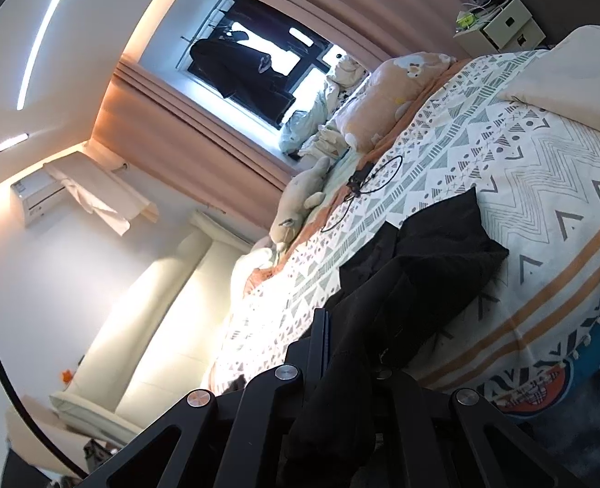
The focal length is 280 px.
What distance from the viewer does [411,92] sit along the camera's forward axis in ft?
3.54

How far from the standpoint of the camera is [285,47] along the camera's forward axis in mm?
2151

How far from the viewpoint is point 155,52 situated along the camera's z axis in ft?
5.71

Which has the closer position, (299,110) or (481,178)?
(481,178)

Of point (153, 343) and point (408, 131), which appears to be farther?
point (153, 343)

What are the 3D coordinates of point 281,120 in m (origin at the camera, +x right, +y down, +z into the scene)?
(-0.186, -1.134, 2.457)

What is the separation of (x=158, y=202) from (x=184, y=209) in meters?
0.23

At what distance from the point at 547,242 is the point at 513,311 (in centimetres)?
9.6

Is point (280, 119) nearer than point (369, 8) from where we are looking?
No

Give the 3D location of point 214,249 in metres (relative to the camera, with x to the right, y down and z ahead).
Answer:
(-0.644, 0.042, 2.081)

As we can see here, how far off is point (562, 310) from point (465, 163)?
39.8 cm

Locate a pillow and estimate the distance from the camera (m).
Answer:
(394,97), 1.128 m

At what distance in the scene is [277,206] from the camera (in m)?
2.15

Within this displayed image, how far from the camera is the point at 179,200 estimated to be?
7.261 ft

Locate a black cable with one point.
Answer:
(366, 185)

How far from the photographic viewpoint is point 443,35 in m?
1.31

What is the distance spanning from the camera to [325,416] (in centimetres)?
6.6

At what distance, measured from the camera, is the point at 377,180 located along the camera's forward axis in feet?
3.18

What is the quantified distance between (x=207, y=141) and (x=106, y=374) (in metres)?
1.63
